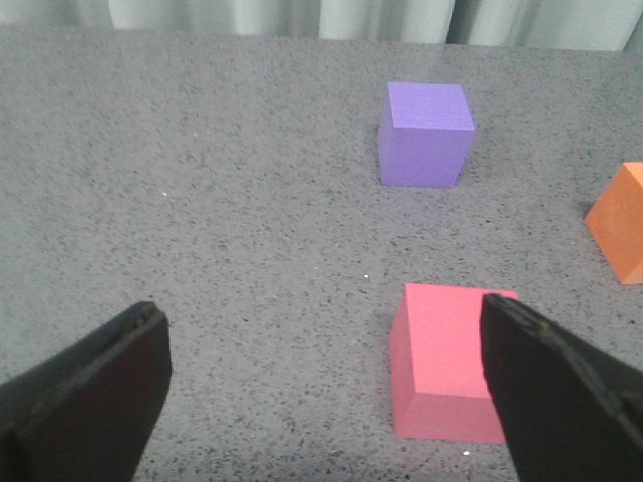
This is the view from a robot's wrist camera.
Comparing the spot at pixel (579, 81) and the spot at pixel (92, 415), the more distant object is the spot at pixel (579, 81).
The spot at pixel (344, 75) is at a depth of 20 in.
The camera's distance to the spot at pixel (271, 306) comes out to 13 in.
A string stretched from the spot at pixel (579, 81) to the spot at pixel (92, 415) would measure 22 in.
